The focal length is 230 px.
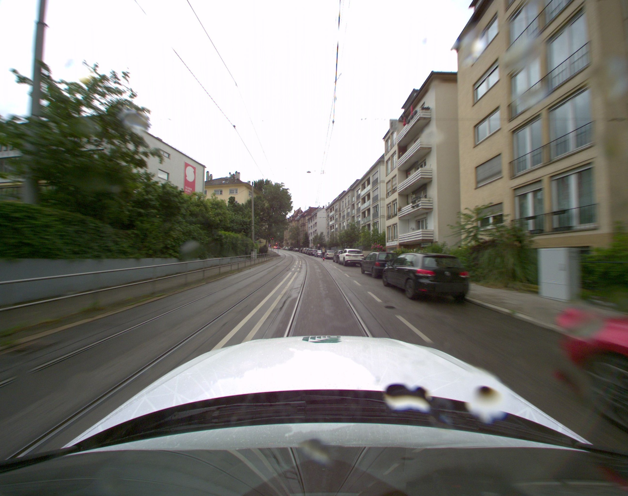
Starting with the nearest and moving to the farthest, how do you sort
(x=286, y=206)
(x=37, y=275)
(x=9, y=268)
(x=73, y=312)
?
(x=73, y=312) → (x=9, y=268) → (x=37, y=275) → (x=286, y=206)

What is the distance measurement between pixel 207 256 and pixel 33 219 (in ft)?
35.6

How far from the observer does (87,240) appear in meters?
8.03

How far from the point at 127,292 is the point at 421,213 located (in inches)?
895

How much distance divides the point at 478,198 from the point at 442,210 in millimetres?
4763

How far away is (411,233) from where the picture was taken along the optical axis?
75.1 feet

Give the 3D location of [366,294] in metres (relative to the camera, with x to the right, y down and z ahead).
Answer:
(1.59, 1.57, 7.72)

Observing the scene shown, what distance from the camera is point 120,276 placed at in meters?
9.42

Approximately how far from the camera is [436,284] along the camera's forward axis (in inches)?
270

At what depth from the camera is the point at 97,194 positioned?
8871 millimetres

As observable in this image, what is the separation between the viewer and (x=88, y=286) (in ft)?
26.3

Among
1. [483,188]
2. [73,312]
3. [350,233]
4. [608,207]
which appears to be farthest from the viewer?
[350,233]

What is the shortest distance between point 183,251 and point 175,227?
1.54 meters

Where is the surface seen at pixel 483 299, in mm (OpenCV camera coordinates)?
(4762, 1518, 6785)

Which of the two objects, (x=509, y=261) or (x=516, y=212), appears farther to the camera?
(x=516, y=212)

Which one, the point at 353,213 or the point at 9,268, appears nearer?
the point at 9,268

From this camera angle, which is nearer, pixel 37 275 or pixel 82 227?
pixel 37 275

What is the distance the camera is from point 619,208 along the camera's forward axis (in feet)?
25.2

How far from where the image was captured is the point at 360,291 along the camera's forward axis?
8.26 meters

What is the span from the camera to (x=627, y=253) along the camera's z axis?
6.49 m

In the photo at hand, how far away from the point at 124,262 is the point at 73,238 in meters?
2.09

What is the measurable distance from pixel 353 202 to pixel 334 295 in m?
48.6

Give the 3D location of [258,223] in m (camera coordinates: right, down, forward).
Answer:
(-12.96, -4.93, 51.24)
